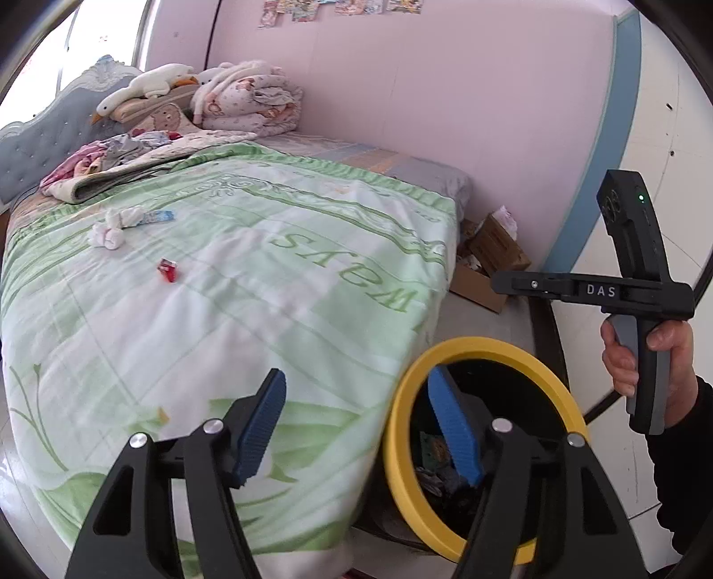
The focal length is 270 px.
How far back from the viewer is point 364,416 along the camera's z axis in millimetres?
217

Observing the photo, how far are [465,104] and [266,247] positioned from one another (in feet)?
4.842

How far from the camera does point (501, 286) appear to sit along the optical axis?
198 mm

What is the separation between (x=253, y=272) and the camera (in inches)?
12.63

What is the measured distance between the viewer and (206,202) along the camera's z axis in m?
0.476

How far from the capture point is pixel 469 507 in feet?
1.011

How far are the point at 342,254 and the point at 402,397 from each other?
231 millimetres

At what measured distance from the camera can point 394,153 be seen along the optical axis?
54.19 inches

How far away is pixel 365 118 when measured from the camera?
1420mm

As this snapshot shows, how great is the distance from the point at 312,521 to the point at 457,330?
3.716ft

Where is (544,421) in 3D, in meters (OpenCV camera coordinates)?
(0.261, 0.164, 0.290)

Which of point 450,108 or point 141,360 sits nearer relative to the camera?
point 141,360

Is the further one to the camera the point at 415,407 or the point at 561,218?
the point at 561,218

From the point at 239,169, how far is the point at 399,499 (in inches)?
33.84

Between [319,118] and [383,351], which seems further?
[319,118]

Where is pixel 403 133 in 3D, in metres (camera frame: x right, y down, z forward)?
(0.272, -1.014, 1.391)

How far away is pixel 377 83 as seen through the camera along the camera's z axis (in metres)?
1.253
